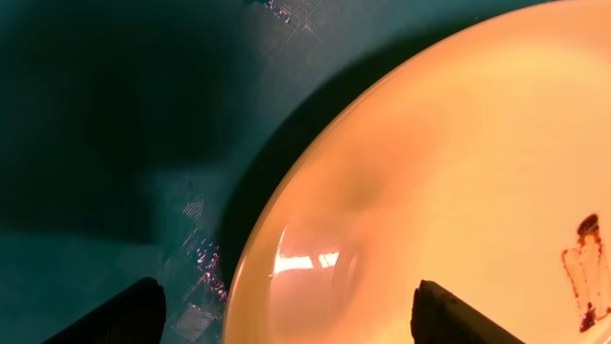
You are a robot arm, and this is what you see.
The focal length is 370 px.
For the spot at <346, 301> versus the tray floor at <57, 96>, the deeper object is the spot at <346, 301>.
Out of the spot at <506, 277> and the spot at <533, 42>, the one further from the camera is the spot at <506, 277>.
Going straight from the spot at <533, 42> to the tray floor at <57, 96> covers 5.1 inches.
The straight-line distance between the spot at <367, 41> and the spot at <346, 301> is 3.3 inches.
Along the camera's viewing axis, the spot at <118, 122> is 3.7 inches out.
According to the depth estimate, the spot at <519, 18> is 4.1 inches from the camera.
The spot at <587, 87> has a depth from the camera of 4.7 inches.
